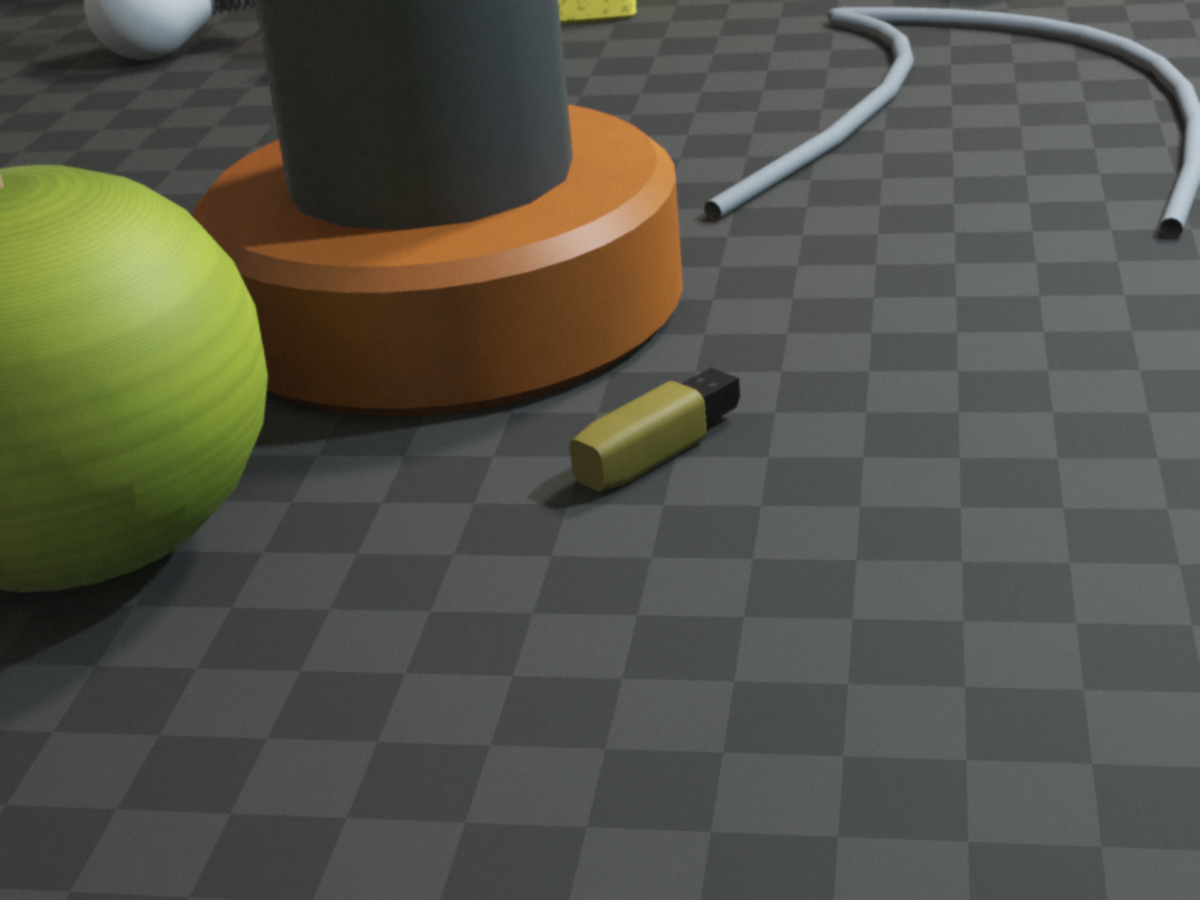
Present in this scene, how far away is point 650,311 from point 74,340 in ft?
0.476

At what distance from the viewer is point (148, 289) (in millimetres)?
323

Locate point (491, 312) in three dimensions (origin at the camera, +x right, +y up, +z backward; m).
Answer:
(-0.022, 0.029, -0.392)

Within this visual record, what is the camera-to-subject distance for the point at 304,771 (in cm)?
30.1

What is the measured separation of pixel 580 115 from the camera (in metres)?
0.461

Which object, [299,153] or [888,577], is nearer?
[888,577]

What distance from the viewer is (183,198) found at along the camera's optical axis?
534 mm

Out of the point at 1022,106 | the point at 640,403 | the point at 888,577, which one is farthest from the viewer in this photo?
the point at 1022,106

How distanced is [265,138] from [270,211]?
15.9 centimetres

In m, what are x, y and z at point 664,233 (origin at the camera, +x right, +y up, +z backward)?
(0.014, 0.048, -0.420)

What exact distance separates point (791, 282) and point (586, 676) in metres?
0.161

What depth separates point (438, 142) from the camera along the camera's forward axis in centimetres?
39.7

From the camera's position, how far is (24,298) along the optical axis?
1.026 ft

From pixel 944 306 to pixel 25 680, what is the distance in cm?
21.8

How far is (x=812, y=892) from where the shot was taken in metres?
0.268

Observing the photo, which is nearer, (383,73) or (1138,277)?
(383,73)

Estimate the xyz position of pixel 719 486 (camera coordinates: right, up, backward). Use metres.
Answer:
(0.023, -0.007, -0.369)

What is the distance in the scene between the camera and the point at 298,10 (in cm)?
38.9

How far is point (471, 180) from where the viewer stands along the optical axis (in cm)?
40.2

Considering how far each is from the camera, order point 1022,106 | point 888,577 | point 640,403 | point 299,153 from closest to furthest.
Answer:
point 888,577 < point 640,403 < point 299,153 < point 1022,106

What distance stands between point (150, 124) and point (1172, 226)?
12.39 inches

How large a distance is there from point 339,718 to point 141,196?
0.334 feet

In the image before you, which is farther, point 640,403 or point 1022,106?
point 1022,106
